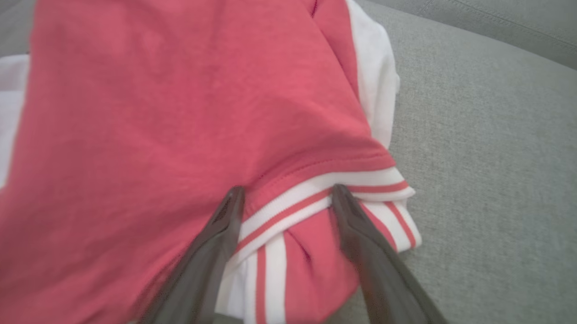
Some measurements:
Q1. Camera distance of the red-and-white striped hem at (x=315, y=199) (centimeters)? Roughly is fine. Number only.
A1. 10

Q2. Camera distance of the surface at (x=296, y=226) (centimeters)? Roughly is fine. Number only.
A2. 9

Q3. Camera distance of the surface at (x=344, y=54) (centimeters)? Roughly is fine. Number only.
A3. 10

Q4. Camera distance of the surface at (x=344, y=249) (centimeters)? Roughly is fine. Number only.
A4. 8

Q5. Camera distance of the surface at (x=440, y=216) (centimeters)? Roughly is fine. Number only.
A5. 11

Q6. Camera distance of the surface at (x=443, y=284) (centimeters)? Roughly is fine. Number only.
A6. 10

